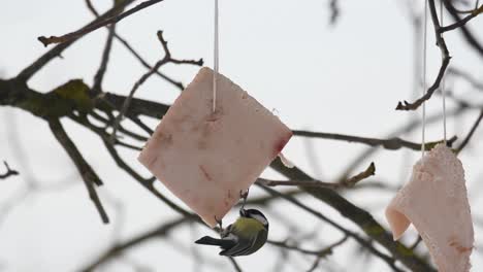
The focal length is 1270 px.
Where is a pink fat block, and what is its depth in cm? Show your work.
Position in the image: (213, 144)
Edge pixels: (175, 194), (250, 97)
Span in the image = sqrt((250 - 175)^2 + (194 - 97)^2) = 123 px
True span ≈ 21.1 cm
Depth = focal length * true span / span in the image = 1270 * 21.1 / 123 = 217.9 cm
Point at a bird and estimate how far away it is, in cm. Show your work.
Position in the image: (240, 234)
Edge pixels: (197, 243), (267, 219)
Span in the image = sqrt((267 - 197)^2 + (243 - 219)^2) = 74 px
True span ≈ 12.2 cm
Depth = focal length * true span / span in the image = 1270 * 12.2 / 74 = 209.4 cm
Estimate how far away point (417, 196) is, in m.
2.206
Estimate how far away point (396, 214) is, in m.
2.231
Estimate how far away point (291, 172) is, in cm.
281.4
